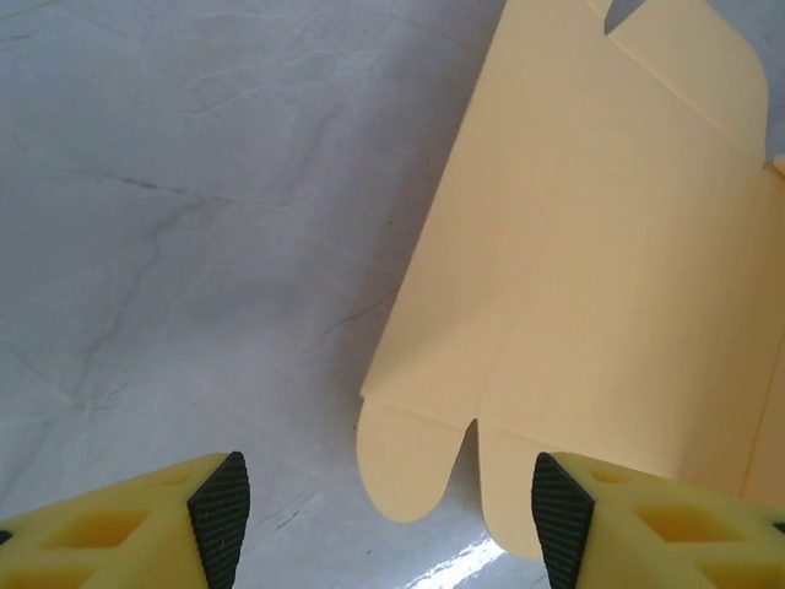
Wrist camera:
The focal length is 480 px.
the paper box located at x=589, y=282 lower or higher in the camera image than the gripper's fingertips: higher
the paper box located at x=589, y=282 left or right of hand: right
